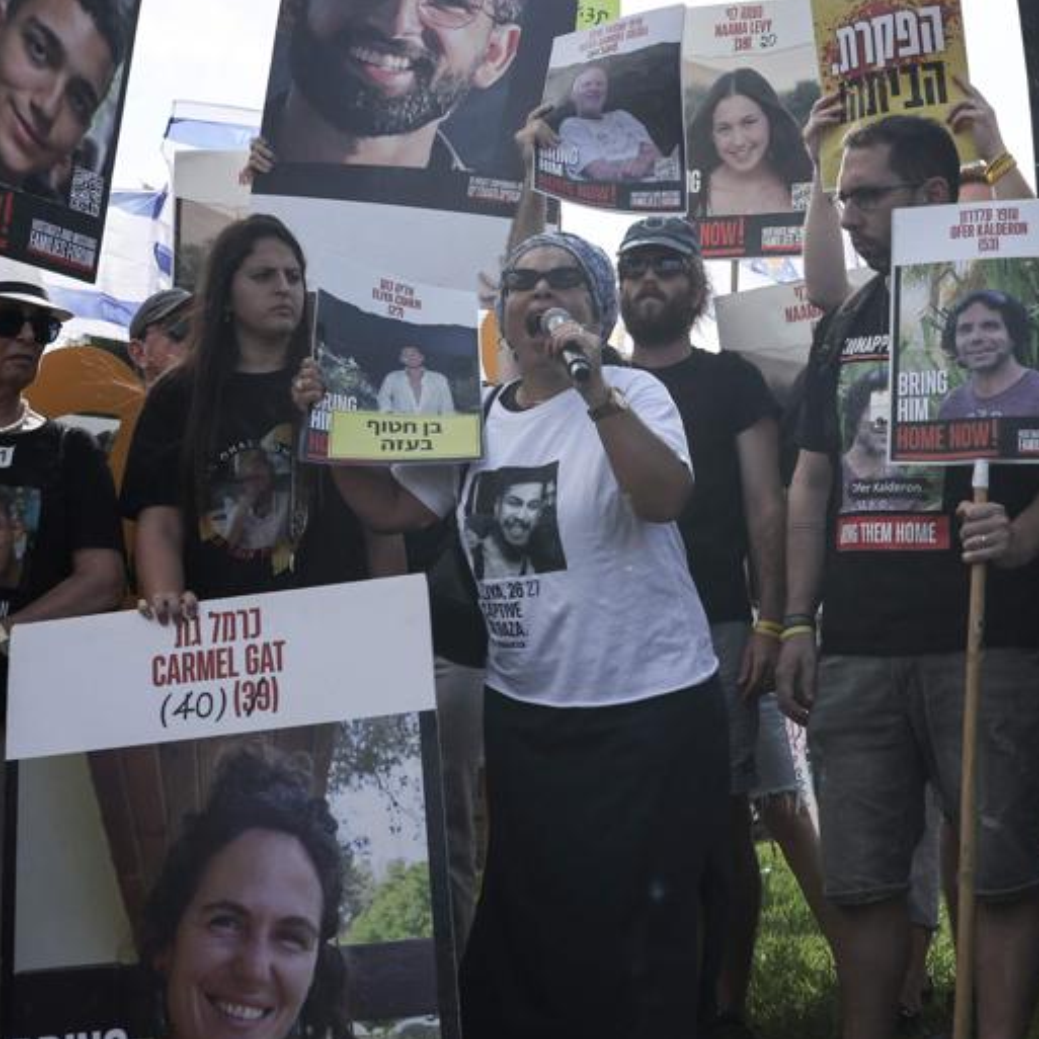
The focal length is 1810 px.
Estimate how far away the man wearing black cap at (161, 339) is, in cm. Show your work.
Endpoints: (173, 288), (147, 391)
Actual size ≈ 32.5 cm
Apparent size = sqrt((173 - 147)^2 + (391 - 288)^2) = 106 px
Distance from the camera = focal length * actual size / apparent size = 1810 * 32.5 / 106 = 555.0 cm
